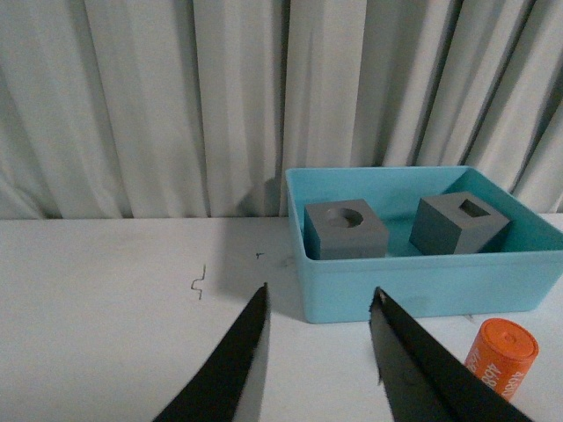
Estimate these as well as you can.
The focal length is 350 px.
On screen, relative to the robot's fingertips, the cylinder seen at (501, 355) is lower.
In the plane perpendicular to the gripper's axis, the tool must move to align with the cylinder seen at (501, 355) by 7.0 inches to the right and 7.0 inches down.
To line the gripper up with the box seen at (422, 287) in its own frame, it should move 6.0 inches to the right and 7.9 inches down.
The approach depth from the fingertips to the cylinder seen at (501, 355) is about 4.6 inches.
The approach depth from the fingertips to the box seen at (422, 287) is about 9.0 inches.
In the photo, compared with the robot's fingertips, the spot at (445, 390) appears lower.
